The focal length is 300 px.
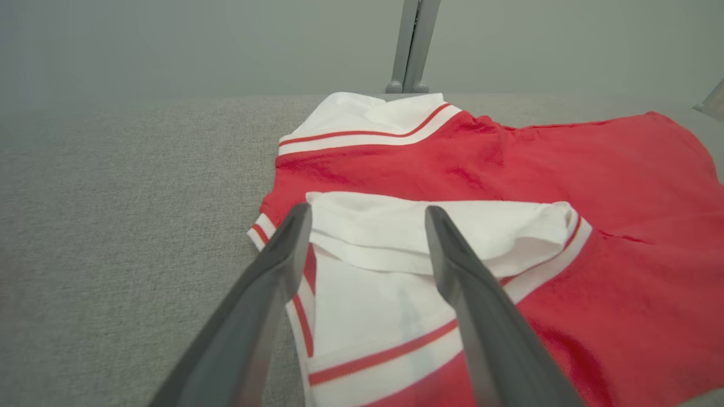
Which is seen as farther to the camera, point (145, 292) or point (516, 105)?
point (516, 105)

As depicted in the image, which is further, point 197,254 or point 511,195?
point 511,195

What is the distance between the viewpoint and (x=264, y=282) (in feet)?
0.241

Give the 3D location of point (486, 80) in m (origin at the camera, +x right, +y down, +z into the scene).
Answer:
(0.306, -0.303, 0.715)

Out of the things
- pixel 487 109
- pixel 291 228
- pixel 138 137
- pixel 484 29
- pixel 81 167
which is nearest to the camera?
pixel 291 228

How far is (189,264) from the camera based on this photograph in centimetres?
15.7

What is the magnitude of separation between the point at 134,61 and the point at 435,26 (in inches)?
23.64

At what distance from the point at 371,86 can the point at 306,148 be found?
1.708 ft

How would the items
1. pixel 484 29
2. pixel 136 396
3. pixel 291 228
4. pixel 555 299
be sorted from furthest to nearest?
pixel 484 29
pixel 555 299
pixel 136 396
pixel 291 228

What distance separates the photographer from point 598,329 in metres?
0.132

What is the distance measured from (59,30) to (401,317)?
73.8 centimetres

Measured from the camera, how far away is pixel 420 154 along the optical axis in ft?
0.708

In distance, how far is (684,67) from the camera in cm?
78.0

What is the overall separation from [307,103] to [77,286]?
24.3 cm

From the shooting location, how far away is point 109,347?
0.125m

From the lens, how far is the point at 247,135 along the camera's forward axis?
0.246 meters

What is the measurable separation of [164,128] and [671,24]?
1110 millimetres

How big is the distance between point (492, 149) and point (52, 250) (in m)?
0.294

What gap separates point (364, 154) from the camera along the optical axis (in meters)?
0.209

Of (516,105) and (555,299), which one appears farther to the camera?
(516,105)

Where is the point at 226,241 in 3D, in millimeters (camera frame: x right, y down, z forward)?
(-78, 22, 169)

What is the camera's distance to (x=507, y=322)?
6.5 centimetres

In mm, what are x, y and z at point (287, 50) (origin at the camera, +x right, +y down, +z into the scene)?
(-150, -310, 583)
